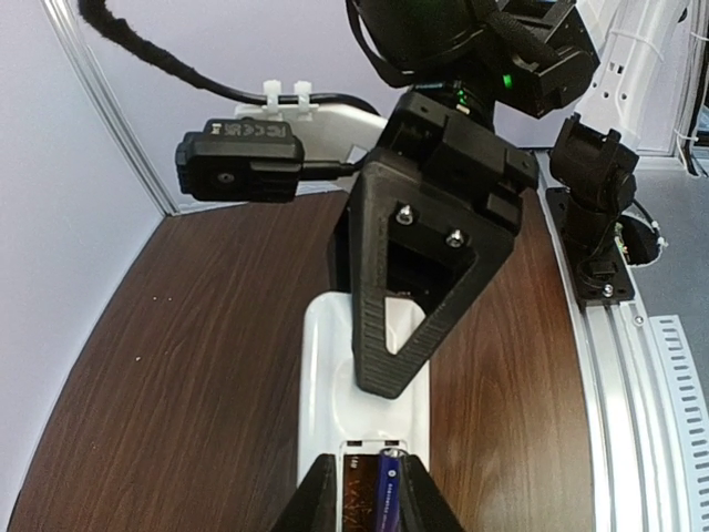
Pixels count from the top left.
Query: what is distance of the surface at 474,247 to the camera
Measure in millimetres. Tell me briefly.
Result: Roughly 134 millimeters from the viewpoint.
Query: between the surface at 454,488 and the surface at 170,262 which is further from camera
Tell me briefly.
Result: The surface at 170,262 is deeper.
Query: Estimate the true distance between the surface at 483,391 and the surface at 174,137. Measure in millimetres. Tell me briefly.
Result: 675 millimeters
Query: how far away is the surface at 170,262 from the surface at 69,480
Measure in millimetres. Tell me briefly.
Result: About 389 millimeters, straight-line.
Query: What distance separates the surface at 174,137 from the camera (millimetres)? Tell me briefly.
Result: That's 622 millimeters.
